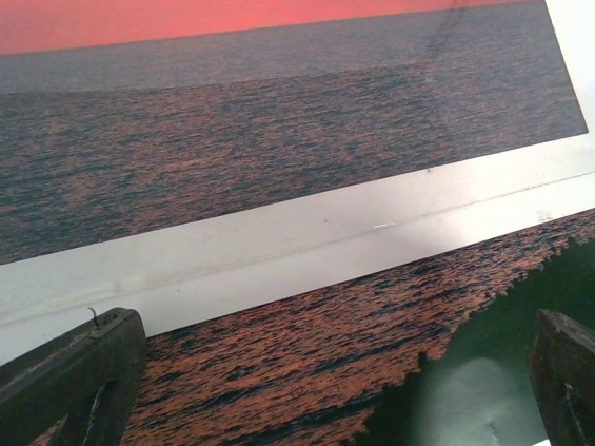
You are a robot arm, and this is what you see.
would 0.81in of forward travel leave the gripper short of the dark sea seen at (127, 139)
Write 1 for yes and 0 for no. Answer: 1
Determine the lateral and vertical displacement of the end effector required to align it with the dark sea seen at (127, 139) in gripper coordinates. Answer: 0.056m left and 0.036m up.
